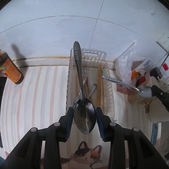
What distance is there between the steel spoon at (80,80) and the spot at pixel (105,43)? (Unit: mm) approximately 216 mm
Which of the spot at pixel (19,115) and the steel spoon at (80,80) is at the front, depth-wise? the steel spoon at (80,80)
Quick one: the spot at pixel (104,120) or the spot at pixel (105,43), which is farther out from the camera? the spot at pixel (105,43)
